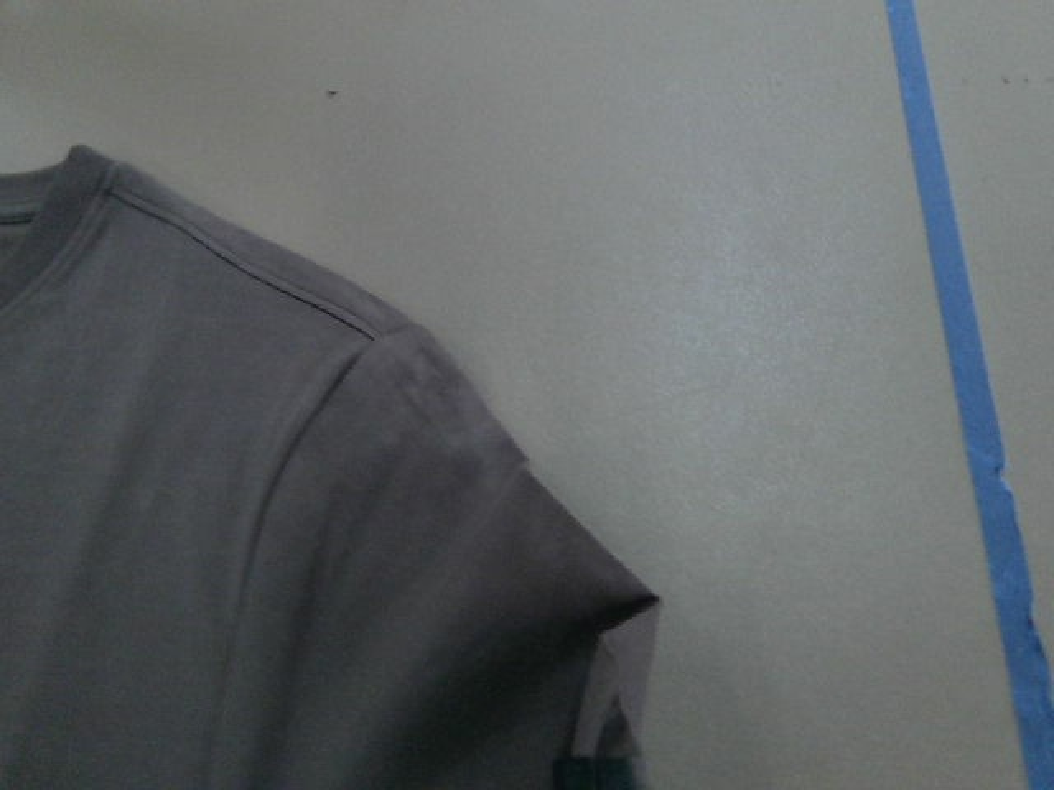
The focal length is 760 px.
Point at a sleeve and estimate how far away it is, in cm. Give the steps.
Location: (440, 634)
Endpoints: (256, 549), (643, 585)
Apparent span = sqrt((643 - 256)^2 + (585 - 549)^2) = 389 px
Physical span ≈ 11.0 cm
Distance from the camera = focal length * physical span / apparent span = 760 * 11.0 / 389 = 21.5 cm
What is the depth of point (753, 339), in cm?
23.6
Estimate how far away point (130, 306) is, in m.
0.26
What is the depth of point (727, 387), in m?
0.23
